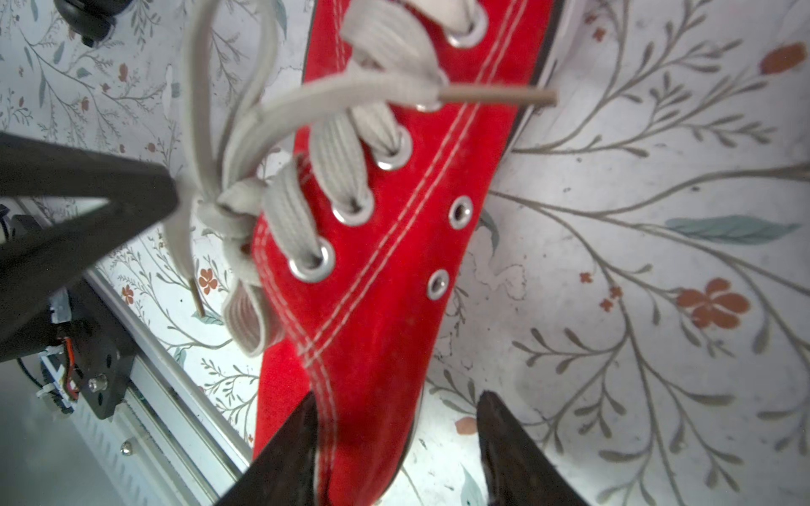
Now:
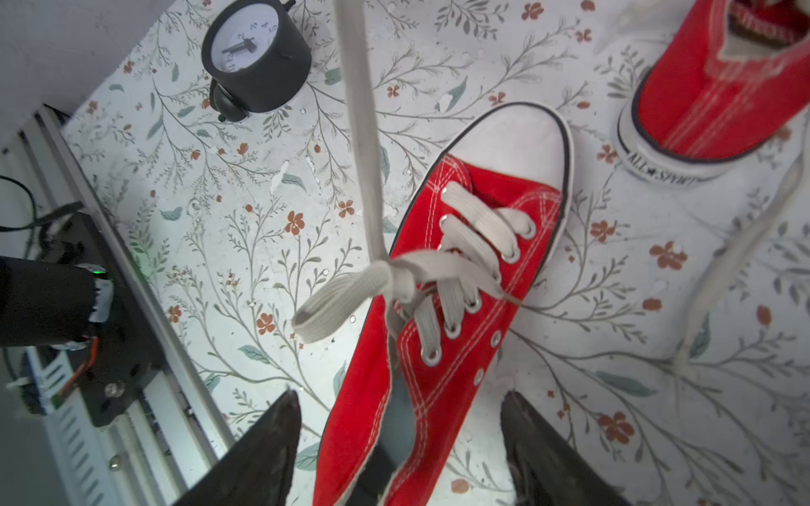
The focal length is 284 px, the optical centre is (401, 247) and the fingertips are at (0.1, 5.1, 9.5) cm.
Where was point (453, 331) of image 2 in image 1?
[357, 212]
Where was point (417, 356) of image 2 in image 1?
[283, 270]
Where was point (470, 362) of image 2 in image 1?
[405, 262]
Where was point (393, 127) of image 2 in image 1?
out of view
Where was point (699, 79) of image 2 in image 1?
out of view
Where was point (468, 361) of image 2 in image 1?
[401, 260]
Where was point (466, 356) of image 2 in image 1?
[393, 253]
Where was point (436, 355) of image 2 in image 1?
[324, 261]
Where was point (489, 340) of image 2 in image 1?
[444, 215]
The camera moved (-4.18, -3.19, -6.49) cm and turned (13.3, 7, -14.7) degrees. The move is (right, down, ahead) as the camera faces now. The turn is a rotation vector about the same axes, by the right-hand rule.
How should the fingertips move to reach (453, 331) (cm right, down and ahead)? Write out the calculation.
Match in image 1: (357, 212)
Lens distortion: small
Corrected for the turn = (357, 212) rotated by (-13.3, -7, 14.7) degrees = (323, 263)
Disparity in x = 323 - 453 = -130 px
Pixels from centre = 323 - 401 = -78 px
Depth = (focal length × move right - pixels from centre × move ahead) / disparity = (284 × (-4.18) - (-78) × (-6.49)) / (-130) = (-1187.12 - 506.22) / (-130) = -1693.34 / (-130) = 13.0 cm
Right of the camera ≈ 2.4 cm
Down from the camera ≈ 3.6 cm
Offset = (right, down, depth) - fingertips = (2.4, 3.6, 13.0) - (0.1, 5.1, 9.5) = (2.3, -1.5, 3.5) cm
Would the fingertips close on that exact spot? no
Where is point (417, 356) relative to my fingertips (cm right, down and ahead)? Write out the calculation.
Match in image 1: (283, 270)
Lens distortion: small
Corrected for the turn = (283, 270) rotated by (-13.3, -7, 14.7) degrees = (224, 302)
Disparity in x = 224 - 417 = -193 px
Pixels from centre = 224 - 401 = -177 px
Depth = (focal length × move right - pixels from centre × move ahead) / disparity = (284 × (-4.18) - (-177) × (-6.49)) / (-193) = (-1187.12 - 1148.73) / (-193) = -2335.85 / (-193) = 12.1 cm
Right of the camera ≈ 0.7 cm
Down from the camera ≈ 4.3 cm
Offset = (right, down, depth) - fingertips = (0.7, 4.3, 12.1) - (0.1, 5.1, 9.5) = (0.6, -0.8, 2.6) cm
Would the fingertips close on that exact spot? no
